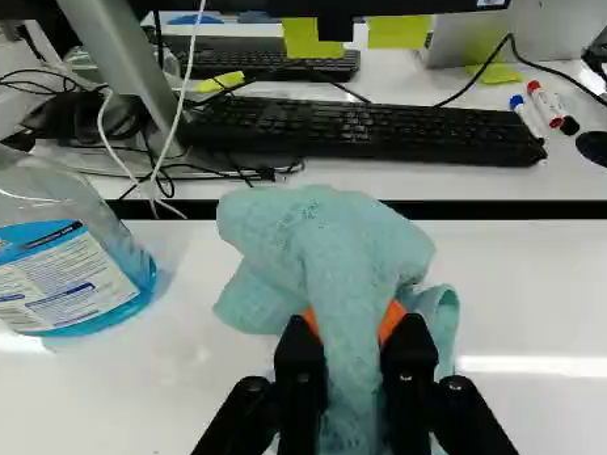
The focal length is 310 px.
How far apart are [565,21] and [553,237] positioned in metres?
0.460

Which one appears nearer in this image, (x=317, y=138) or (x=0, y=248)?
(x=0, y=248)

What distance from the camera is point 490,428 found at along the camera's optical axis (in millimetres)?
92

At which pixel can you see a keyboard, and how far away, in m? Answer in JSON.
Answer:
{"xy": [359, 130], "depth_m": 0.397}

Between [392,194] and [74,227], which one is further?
[392,194]

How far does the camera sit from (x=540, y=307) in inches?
9.64

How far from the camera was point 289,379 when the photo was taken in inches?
4.80

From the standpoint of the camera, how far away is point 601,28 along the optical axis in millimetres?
501

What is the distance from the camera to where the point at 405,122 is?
1.334 ft

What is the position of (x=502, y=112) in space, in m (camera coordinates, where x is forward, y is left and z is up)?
(0.419, -0.281, 0.164)

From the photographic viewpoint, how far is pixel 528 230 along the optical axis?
304mm

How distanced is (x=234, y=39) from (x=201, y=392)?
699 mm

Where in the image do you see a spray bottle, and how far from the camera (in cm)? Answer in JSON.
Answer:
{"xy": [53, 255], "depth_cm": 23.0}

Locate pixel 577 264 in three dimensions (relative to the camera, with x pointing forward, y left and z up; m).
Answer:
(0.269, -0.269, -0.035)

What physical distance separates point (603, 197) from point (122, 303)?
0.506 m

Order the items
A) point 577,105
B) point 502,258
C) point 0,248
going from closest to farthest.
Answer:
point 0,248 → point 502,258 → point 577,105

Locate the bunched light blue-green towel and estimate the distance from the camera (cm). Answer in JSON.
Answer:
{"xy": [337, 260], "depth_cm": 12.7}

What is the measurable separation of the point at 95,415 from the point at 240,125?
33.2 centimetres

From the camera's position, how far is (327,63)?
576mm

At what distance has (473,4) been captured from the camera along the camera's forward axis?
0.343 m
